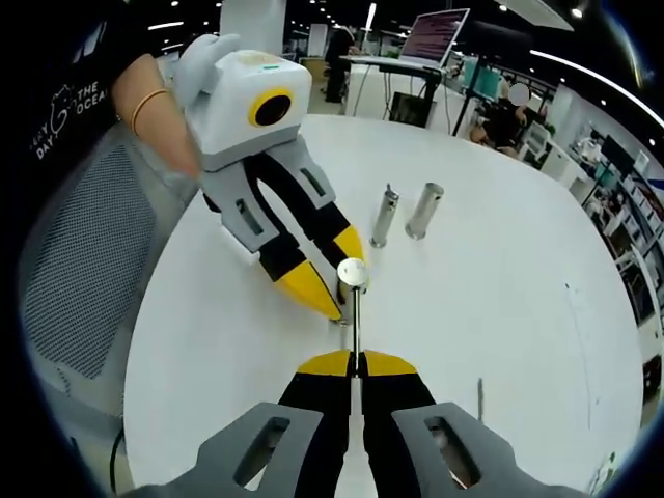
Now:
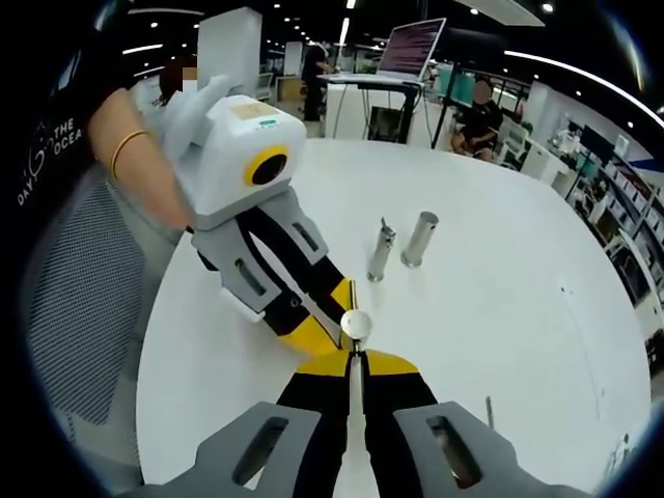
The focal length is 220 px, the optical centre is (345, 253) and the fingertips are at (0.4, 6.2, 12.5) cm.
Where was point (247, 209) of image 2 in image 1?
[254, 153]
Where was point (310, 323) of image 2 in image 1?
[307, 269]
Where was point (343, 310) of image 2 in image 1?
[345, 256]
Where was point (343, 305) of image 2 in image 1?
[346, 251]
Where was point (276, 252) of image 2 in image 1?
[281, 196]
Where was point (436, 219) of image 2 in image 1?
[441, 190]
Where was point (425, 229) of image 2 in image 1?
[430, 200]
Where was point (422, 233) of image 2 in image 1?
[427, 204]
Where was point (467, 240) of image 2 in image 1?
[474, 221]
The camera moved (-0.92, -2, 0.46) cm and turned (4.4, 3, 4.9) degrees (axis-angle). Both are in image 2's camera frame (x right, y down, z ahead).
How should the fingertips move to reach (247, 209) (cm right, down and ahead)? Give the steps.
In image 1: (254, 153)
Lens distortion: too large to triangulate
Depth by eye ≈ 13.1 cm
Right of the camera ≈ -6.4 cm
Down from the camera ≈ -2.9 cm
From the fingertips = (right, down, depth) - fingertips = (-6.4, -2.9, 13.1) - (0.4, 6.2, 12.5) = (-6.8, -9.1, 0.6) cm
Would the fingertips close on that exact spot? no
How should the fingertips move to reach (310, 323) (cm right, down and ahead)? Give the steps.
In image 1: (307, 269)
Lens distortion: small
Without the rotation = (307, 269) rotated by (-4.4, -3, -4.9) degrees = (297, 290)
Parallax in y = 290 - 323 = -33 px
Pixels from centre = 290 - 253 = 37 px
Depth = (focal length * move down - pixels from centre * move ahead) / parallax = (220 * (-2) - 37 * 0.46) / (-33) = (-440 - 17.02) / (-33) = -457.02 / (-33) = 13.8 cm
Right of the camera ≈ -2.3 cm
Down from the camera ≈ 4.6 cm
From the fingertips = (right, down, depth) - fingertips = (-2.3, 4.6, 13.8) - (0.4, 6.2, 12.5) = (-2.7, -1.6, 1.3) cm
Would the fingertips close on that exact spot? maybe
